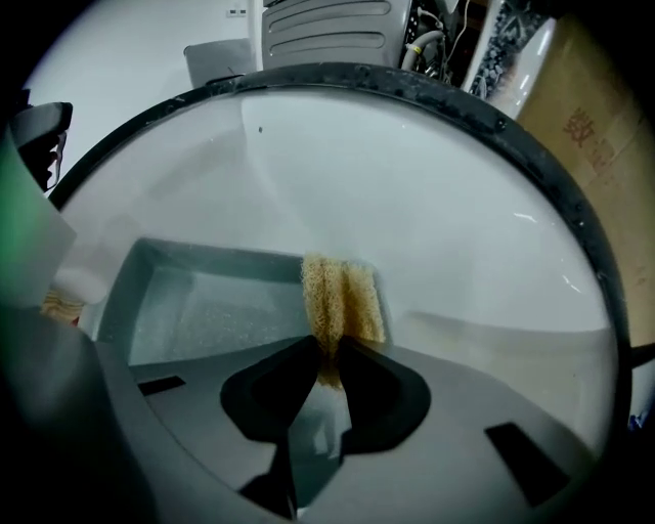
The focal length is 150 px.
Question: Say which is nearer to the lens: the surface at [220, 216] or the pan @ [194, 306].
Answer: the pan @ [194, 306]

Question: How long would a straight line from the surface at [462, 308] to the pan @ [194, 306] be?
Answer: 204 mm

Question: What distance is the surface at [462, 308] from the camera at?
Answer: 94 mm

Question: What depth does the camera see the surface at [190, 280] at?
Answer: 101 mm

Question: The surface at [402, 284]: less than 90 mm from camera? Return a boolean.
Answer: false

Question: If you measured straight from the surface at [402, 284] to the surface at [194, 172] with a ruler, what would you get?
Answer: 220 mm

